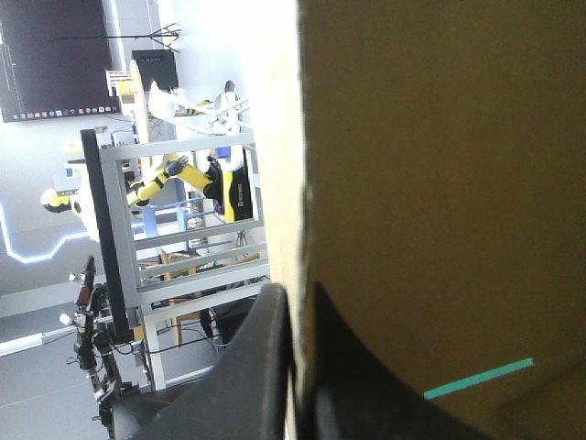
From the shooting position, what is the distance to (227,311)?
248.3 centimetres

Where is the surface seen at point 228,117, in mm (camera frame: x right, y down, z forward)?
(-325, -425, 2419)

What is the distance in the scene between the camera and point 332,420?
6.2 cm

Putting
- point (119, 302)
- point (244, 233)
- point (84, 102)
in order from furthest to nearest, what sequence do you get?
point (84, 102) → point (244, 233) → point (119, 302)

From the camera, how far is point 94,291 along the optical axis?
2.46m

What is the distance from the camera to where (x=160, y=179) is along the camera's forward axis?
478.8 cm

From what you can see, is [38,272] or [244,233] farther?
[38,272]

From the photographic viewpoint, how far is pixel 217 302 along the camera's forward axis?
90.46 inches

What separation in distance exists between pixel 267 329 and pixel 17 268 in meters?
5.82

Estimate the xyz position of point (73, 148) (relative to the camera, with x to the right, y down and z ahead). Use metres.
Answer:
(-1.614, -0.370, 3.419)

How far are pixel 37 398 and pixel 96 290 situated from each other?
1990 mm

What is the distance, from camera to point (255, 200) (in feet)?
10.52

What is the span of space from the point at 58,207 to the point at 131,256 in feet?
8.16

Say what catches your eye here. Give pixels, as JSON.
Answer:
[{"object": "board", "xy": [439, 183]}]

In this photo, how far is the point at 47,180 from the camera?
197.51 inches

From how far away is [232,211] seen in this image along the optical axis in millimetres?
3326

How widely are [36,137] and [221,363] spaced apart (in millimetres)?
5606
